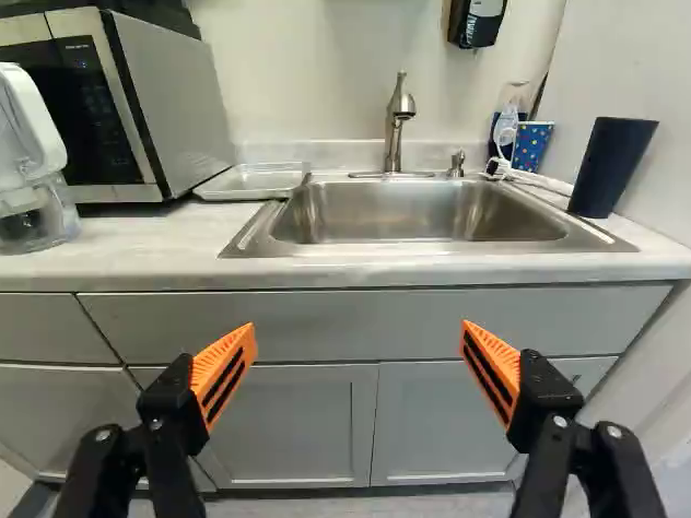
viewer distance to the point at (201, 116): 65.7 cm
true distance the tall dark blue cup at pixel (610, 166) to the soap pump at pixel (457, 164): 38.1 cm
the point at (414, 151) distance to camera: 84.6 cm
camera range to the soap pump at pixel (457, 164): 76.9 cm
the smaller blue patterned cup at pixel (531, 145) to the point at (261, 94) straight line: 76.9 cm
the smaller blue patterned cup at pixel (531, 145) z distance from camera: 68.3 cm
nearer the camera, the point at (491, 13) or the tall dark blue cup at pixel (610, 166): the tall dark blue cup at pixel (610, 166)
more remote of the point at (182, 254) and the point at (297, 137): the point at (297, 137)
